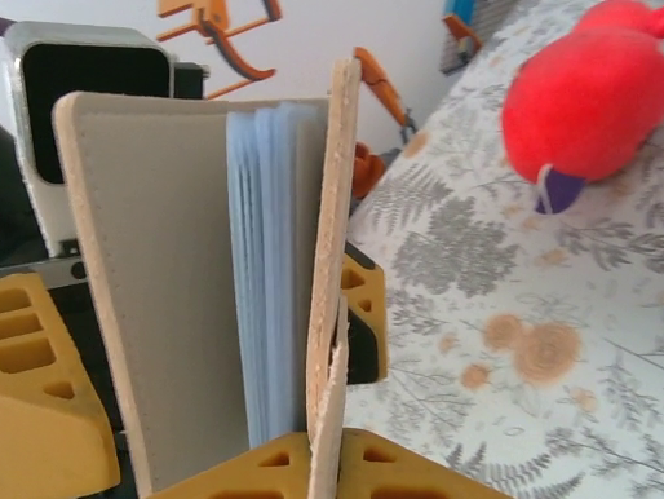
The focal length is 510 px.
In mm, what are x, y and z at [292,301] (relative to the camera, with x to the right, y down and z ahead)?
(-7, 9, 88)

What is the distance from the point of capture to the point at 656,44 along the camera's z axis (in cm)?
31.8

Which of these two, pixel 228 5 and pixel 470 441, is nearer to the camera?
pixel 470 441

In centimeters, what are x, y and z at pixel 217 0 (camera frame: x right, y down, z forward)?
(-13.7, -29.6, 61.5)

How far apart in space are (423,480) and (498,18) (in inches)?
31.45

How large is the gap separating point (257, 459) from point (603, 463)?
0.266m

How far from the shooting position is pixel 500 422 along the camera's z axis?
33.4cm

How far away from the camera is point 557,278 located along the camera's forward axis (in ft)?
1.205

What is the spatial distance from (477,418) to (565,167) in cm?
18.1

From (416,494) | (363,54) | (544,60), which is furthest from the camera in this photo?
(363,54)

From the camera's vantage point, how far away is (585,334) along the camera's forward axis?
0.326 meters

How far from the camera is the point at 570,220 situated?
1.276 ft

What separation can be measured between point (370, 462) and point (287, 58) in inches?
25.61

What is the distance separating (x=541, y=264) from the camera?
0.386m

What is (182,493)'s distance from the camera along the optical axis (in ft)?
0.220

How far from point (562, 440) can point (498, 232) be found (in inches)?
7.62

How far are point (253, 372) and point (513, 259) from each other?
35.7 cm

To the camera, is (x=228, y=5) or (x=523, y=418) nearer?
(x=523, y=418)

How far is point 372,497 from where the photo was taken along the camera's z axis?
6.9 centimetres

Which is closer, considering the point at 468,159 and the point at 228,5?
the point at 468,159

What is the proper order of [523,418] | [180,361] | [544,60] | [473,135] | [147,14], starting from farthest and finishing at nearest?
[147,14]
[473,135]
[544,60]
[523,418]
[180,361]

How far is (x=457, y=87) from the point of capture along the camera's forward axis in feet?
2.125

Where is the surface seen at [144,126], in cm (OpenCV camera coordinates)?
(-3.6, -2.4, 9.9)
